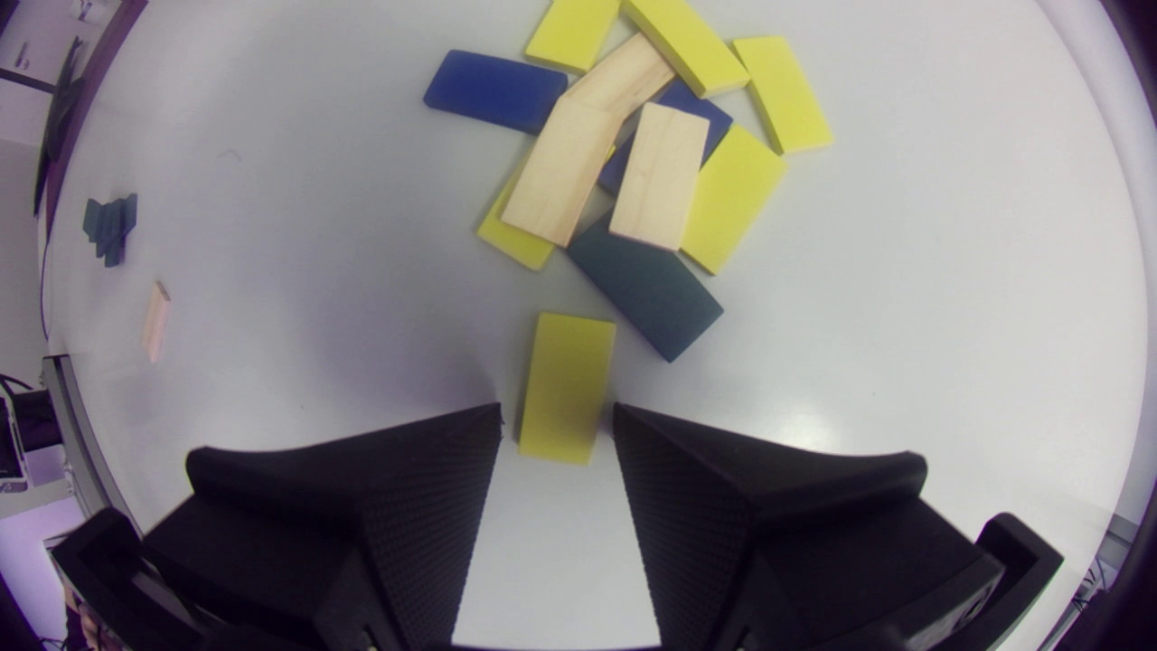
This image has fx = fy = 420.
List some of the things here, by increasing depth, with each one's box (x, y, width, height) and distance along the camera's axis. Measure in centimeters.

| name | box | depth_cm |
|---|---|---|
| natural wood block | [610, 103, 100, 148] | 10.3 |
| natural wood block | [501, 96, 121, 150] | 10.7 |
| blue block | [597, 79, 136, 116] | 10.7 |
| blue block | [567, 214, 156, 148] | 10.8 |
| natural wood block | [564, 33, 111, 91] | 10.8 |
| blue block | [424, 50, 145, 85] | 11.1 |

